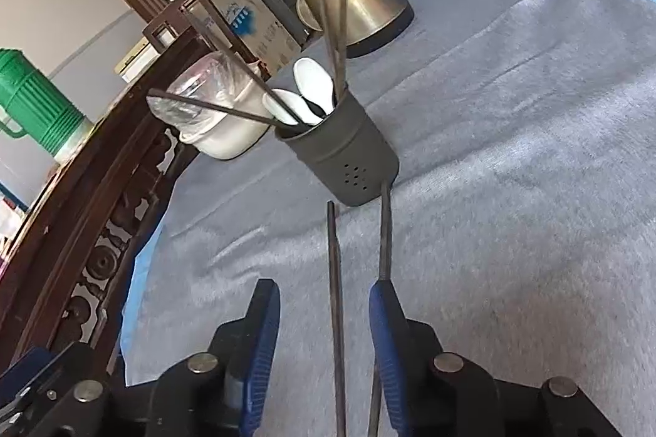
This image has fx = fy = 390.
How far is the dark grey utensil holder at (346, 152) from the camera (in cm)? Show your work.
True size: about 7.0 cm
Edges: (314, 174), (374, 124)
Apparent size = sqrt((374 - 314)^2 + (174 - 124)^2) = 78 px
Depth = focal length * true size / apparent size = 390 * 7.0 / 78 = 35.0 cm
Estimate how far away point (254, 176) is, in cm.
54.1
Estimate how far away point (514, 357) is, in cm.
19.2
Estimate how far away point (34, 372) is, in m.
0.180
